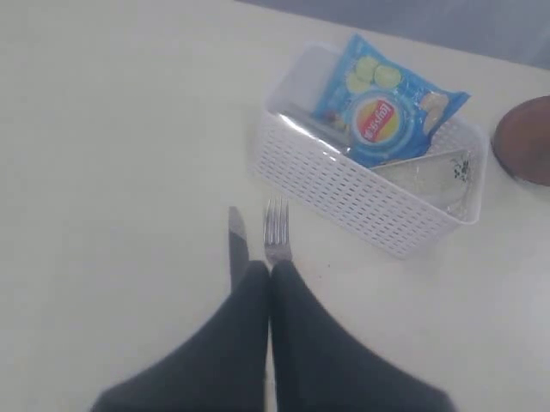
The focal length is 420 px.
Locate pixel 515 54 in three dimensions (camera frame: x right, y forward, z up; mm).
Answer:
(486, 861, 268)

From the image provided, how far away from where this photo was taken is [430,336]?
40.1cm

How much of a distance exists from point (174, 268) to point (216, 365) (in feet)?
1.01

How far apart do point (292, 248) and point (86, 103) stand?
25.4 cm

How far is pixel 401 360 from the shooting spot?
14.87 inches

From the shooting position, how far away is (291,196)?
0.45 m

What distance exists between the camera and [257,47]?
58.0cm

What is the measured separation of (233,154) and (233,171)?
2.4 cm

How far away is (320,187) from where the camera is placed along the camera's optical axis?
16.24 inches

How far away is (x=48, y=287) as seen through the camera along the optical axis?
0.32 metres

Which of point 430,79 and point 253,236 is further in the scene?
point 430,79

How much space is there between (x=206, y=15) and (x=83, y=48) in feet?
0.59

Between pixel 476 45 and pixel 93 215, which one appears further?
pixel 476 45

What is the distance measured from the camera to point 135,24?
1.724 ft

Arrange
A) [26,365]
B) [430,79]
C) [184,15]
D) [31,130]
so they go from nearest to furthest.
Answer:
[26,365] < [31,130] < [184,15] < [430,79]

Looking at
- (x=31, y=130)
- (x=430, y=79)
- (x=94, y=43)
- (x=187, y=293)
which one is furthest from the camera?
(x=430, y=79)

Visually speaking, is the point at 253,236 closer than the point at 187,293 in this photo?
No

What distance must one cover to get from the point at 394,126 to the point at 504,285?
8.83 inches

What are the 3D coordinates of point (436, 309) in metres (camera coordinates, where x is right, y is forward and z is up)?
(0.161, 0.422, -0.121)

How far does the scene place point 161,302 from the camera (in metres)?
0.34

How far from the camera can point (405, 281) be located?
429 mm

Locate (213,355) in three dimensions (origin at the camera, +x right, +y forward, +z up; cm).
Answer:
(-1.0, 6.8, -2.7)

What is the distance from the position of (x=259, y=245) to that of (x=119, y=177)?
0.478 ft
